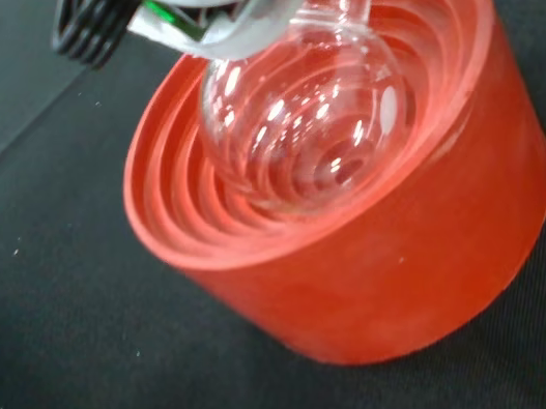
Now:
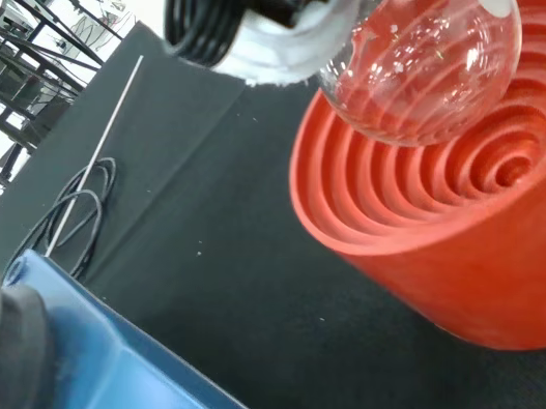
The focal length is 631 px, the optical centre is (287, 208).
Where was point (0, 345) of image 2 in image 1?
out of view
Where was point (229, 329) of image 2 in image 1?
[39, 350]
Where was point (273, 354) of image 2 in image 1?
[82, 387]
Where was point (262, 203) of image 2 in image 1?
[94, 204]
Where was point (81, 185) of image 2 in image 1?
out of view
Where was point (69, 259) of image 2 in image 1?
out of view
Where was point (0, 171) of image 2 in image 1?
out of view
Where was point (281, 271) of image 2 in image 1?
[103, 289]
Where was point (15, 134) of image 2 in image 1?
out of view
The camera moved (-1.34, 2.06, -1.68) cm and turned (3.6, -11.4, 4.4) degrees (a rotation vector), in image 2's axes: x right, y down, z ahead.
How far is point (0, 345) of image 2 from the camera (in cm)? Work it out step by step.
Match in image 1: out of view, so can't triangulate
Estimated depth ~ 17.8 cm
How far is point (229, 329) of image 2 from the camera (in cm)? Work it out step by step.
Match in image 1: (39, 350)
Lens distortion: small
Corrected for the turn = (39, 350) rotated by (-3.6, 11.4, -4.4) degrees = (185, 397)
Parallax in y = 397 - 329 = 68 px
Pixels from centre = 397 - 208 = 189 px
Depth = (focal length * move down - pixels from centre * move ahead) / parallax = (631 * 2.06 - 189 * (-1.68)) / 68 = (1299.86 - (-317.52)) / 68 = 1617.38 / 68 = 23.8 cm
